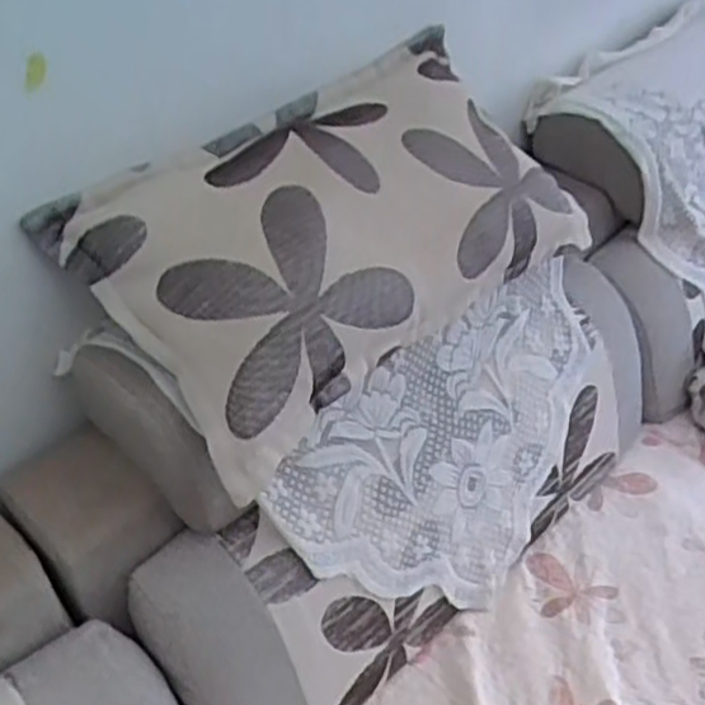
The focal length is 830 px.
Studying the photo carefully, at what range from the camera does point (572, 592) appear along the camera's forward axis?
1166mm

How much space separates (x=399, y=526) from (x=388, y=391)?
0.542ft

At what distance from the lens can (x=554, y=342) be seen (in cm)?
120.6

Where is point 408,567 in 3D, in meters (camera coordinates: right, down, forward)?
(0.070, 0.269, 1.028)

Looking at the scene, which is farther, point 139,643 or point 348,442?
point 348,442

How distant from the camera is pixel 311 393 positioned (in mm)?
836

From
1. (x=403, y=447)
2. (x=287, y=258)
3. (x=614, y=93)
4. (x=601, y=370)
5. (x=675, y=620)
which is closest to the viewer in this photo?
(x=287, y=258)

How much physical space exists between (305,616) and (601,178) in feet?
2.823

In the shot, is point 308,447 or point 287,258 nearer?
point 287,258

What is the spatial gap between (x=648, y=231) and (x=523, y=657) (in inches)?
27.92

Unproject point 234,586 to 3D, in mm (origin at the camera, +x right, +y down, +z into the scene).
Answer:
(-128, 253, 883)

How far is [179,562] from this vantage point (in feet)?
2.921

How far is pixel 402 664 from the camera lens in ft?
3.524

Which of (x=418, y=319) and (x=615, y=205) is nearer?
(x=418, y=319)

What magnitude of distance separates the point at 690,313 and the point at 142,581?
1000 millimetres

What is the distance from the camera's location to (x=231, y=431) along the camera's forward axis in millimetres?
800

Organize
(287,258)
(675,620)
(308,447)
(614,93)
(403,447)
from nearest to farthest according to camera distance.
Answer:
(287,258) < (308,447) < (403,447) < (675,620) < (614,93)

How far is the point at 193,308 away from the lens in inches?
32.24

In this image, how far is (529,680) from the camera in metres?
1.072

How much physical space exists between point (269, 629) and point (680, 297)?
889 millimetres

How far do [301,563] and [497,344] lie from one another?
422 mm

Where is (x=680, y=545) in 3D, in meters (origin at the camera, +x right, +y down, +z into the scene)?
(0.483, 0.285, 1.225)

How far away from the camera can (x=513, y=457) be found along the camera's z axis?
1146 millimetres
